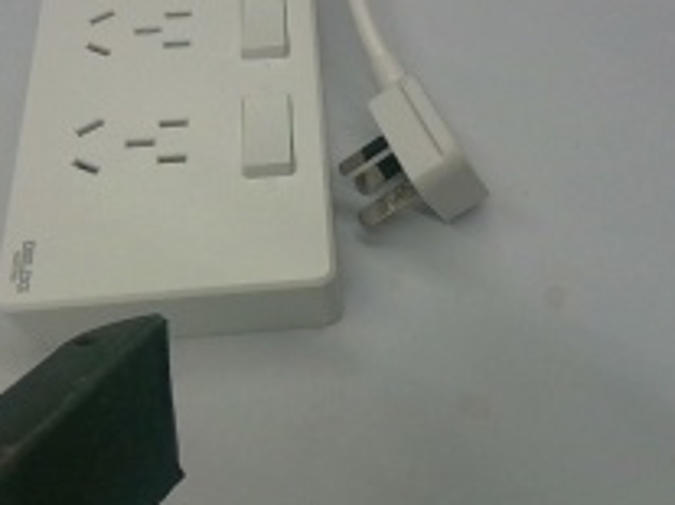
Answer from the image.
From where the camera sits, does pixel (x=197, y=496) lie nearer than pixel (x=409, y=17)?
Yes.
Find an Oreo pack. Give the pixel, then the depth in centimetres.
I'd need a view that shows the Oreo pack, and this one doesn't.
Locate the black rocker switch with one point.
There isn't a black rocker switch in this view.
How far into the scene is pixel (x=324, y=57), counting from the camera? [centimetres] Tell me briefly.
25.6 centimeters from the camera.
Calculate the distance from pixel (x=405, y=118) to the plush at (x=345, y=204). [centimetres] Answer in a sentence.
No plush in view, so I can't say.
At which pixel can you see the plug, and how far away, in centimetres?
(x=412, y=164), 19.2 centimeters
